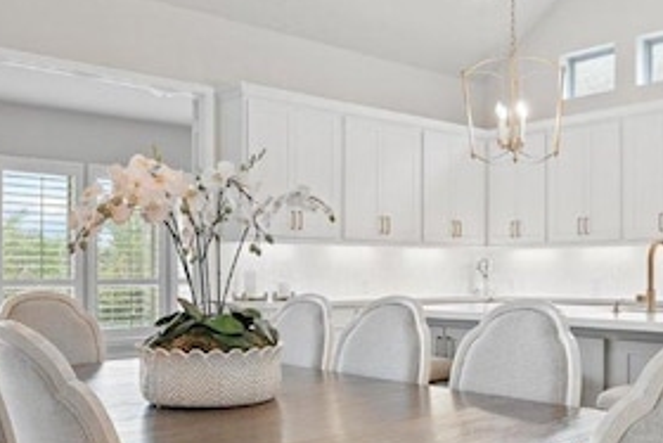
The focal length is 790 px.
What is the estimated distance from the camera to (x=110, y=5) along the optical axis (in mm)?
5307

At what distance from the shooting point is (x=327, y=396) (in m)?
2.37

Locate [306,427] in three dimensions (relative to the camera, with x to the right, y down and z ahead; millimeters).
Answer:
(-56, 504, 1915)

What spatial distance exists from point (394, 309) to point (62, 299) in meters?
1.42

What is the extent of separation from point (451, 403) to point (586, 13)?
5682mm

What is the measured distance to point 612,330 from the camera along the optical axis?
11.1 feet

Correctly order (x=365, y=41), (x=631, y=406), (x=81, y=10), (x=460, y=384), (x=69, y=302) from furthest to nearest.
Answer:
(x=365, y=41) → (x=81, y=10) → (x=69, y=302) → (x=460, y=384) → (x=631, y=406)

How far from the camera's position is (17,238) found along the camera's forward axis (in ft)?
26.3

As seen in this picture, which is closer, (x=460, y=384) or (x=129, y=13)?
(x=460, y=384)

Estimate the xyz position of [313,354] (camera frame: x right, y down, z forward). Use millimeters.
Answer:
(-63, 535, 3165)

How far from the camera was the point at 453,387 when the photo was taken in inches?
97.8

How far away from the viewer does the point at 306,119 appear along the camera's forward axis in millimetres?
5913

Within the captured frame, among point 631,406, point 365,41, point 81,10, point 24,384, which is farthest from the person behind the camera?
point 365,41

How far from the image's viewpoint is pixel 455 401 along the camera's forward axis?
223cm

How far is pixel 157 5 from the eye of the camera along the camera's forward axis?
551 cm

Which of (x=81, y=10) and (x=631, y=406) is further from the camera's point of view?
(x=81, y=10)

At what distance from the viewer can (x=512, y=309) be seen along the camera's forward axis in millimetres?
2424

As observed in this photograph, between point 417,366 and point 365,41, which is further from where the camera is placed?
point 365,41

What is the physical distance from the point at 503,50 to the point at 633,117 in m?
1.60

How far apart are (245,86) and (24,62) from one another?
1373 millimetres

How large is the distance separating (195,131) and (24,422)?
14.8 ft

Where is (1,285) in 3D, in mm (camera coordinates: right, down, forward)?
(-3124, 628, 7847)

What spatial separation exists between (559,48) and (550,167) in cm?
116
